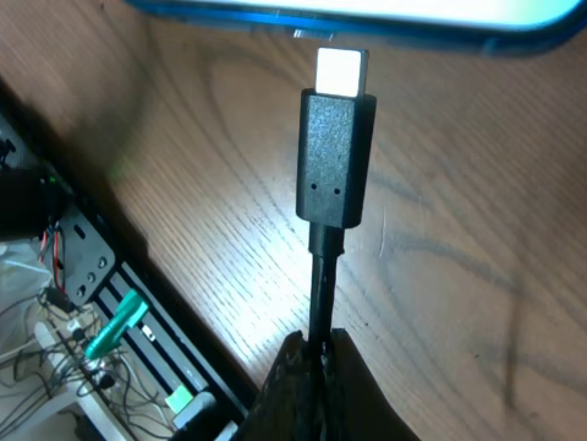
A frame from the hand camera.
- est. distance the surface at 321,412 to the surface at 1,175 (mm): 378
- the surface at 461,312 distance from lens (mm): 265
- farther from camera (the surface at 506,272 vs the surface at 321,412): surface at 506,272
